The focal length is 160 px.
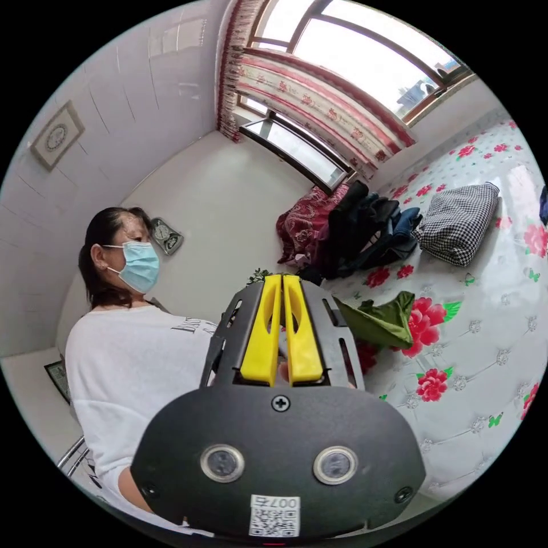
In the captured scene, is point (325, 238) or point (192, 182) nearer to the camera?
point (325, 238)

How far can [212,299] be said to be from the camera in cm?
217.7

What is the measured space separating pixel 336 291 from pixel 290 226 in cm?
121.0

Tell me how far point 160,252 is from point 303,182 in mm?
2712

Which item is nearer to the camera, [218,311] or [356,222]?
[356,222]

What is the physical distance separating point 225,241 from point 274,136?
6.979ft

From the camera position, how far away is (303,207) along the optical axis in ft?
6.89

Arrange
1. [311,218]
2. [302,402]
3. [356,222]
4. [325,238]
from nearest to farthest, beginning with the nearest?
[302,402], [356,222], [325,238], [311,218]

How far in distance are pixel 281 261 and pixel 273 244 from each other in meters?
0.31

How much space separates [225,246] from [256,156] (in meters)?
1.90

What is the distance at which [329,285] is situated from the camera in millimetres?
1437

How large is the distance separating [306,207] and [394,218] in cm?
150.9

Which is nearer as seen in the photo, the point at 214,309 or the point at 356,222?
the point at 356,222

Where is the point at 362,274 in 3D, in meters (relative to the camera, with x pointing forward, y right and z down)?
(1.100, 0.657, -0.045)

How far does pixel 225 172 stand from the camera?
7.764ft

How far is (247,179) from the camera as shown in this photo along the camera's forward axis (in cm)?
243.2

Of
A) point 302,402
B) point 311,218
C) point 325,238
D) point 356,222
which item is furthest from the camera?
point 311,218

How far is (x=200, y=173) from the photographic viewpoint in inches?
89.66

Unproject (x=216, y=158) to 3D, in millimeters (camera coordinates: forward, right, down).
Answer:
(2351, -1068, -2230)

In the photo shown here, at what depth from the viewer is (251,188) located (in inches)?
95.86

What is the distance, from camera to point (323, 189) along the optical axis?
2044mm

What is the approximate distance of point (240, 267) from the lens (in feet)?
7.55

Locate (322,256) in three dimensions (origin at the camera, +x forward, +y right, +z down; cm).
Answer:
(127.4, 39.1, -19.8)
